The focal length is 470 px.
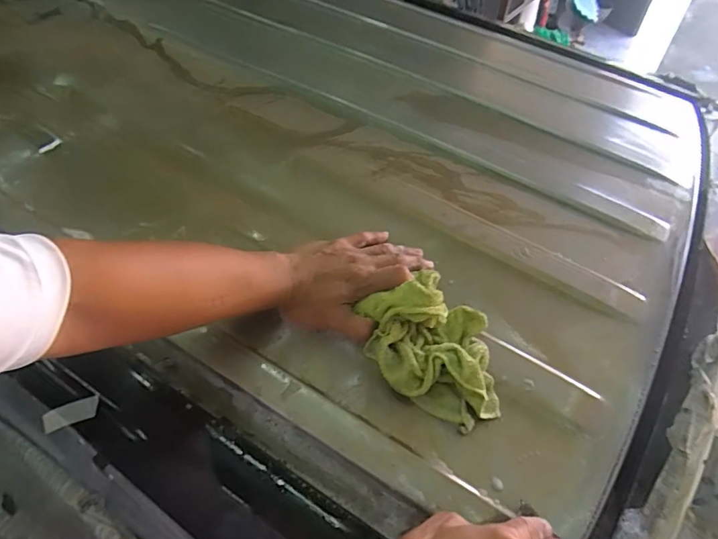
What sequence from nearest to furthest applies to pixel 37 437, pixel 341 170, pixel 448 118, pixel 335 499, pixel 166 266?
pixel 166 266
pixel 335 499
pixel 37 437
pixel 341 170
pixel 448 118

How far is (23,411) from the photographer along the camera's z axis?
0.454 metres

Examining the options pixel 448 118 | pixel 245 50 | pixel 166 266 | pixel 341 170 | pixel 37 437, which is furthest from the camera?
pixel 245 50

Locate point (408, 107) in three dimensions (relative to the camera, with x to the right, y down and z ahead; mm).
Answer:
(81, -266, 771)

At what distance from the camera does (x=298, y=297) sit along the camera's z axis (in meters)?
0.473

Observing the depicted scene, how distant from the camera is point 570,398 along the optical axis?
18.40 inches

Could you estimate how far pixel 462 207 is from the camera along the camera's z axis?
0.618m

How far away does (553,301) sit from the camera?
537 mm

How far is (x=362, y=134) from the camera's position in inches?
27.69

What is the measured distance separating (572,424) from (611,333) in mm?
127

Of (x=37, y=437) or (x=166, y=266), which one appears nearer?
(x=166, y=266)

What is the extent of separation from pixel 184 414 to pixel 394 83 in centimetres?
73.9

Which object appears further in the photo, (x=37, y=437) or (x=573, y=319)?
(x=573, y=319)

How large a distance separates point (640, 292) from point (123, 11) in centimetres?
112.1

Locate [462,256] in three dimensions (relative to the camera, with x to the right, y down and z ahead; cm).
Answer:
(12.6, -1.6, 57.3)

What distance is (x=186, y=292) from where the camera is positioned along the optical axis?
0.366 metres

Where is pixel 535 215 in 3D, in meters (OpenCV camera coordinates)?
(0.234, -0.072, 0.620)

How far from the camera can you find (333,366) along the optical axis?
0.469 meters

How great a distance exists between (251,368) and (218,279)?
0.117m

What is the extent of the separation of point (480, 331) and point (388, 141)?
33.8 cm

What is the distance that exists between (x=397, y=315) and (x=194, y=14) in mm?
871

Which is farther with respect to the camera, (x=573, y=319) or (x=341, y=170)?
(x=341, y=170)

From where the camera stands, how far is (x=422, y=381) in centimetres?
44.1
